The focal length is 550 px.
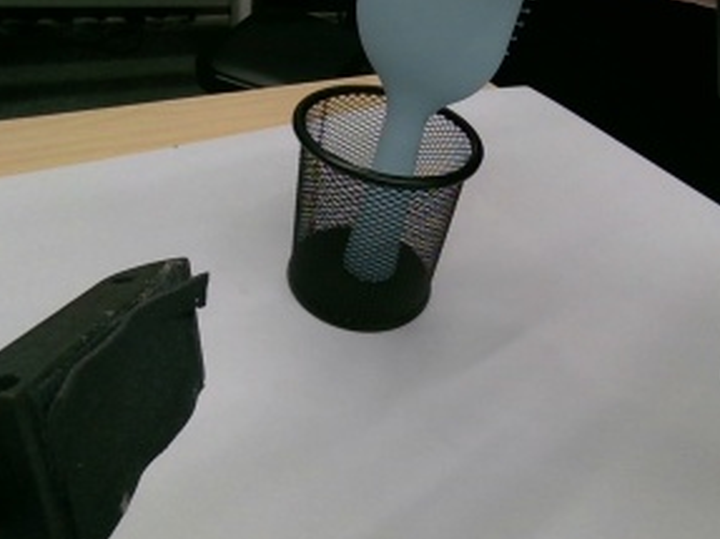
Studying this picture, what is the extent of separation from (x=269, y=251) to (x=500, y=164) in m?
0.23

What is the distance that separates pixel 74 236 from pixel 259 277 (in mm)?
101

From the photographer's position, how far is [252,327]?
286 millimetres

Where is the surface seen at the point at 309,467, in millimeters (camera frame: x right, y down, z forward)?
(-21, 84, 233)

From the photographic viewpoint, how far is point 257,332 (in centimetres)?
28.4

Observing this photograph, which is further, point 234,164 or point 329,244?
point 234,164

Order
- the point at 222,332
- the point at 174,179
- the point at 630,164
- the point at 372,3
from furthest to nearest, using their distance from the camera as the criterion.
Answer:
the point at 630,164
the point at 174,179
the point at 222,332
the point at 372,3

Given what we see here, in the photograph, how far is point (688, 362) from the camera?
0.31 metres

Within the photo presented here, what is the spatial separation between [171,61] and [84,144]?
5.297 ft

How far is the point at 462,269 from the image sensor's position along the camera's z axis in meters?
0.34

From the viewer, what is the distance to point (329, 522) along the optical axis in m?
0.22

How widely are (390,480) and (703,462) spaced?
0.550ft

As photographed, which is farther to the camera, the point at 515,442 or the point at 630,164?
the point at 630,164

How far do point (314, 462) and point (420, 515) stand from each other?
5.0 centimetres

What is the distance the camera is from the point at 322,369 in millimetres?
272

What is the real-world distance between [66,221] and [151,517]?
0.603 feet

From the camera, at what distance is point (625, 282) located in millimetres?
363

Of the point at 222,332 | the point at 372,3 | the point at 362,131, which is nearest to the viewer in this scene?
the point at 372,3

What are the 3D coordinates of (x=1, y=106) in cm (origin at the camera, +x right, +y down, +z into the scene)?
(-90.7, -41.6, 151.7)

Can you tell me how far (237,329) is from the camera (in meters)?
0.28

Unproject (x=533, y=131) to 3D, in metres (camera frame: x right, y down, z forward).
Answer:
(0.169, -0.135, 0.515)

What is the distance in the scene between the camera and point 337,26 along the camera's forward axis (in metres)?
1.21
